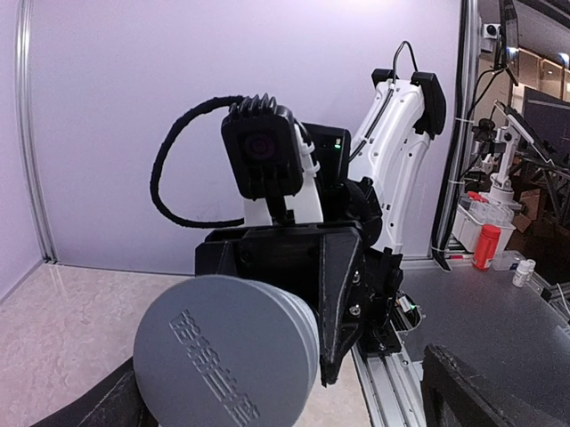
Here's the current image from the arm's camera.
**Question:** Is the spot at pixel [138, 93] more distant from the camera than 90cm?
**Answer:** No.

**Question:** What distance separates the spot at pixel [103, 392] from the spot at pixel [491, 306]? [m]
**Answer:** 0.698m.

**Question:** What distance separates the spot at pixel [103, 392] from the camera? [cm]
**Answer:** 6.4cm.

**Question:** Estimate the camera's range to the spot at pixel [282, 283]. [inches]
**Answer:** 7.3in.

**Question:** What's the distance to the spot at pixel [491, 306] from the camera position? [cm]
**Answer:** 54.8cm.

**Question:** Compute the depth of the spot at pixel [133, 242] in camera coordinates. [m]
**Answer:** 0.698m.

